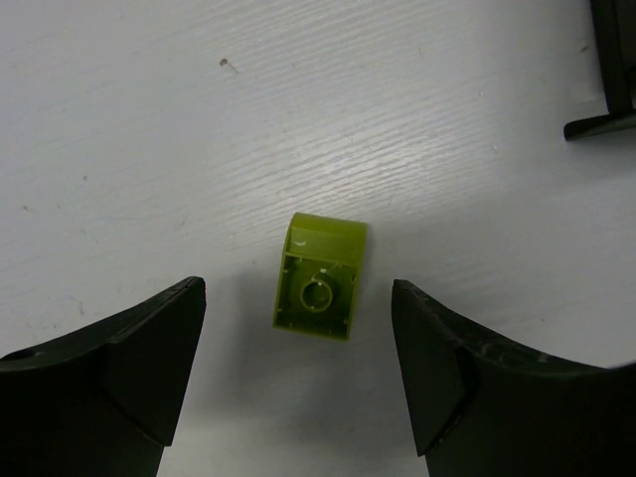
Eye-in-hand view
**Question:** What would the lime green lego measure tip to tip? Report lengths in inches. Use a full sentence.
**Answer:** The object referred to as the lime green lego is roughly 1.9 in long.

**Question:** Set the gripper width for the lime green lego: how wide is it? Report lengths in inches. Use a full sentence.
**Answer:** The real width of the lime green lego is roughly 1.2 in.

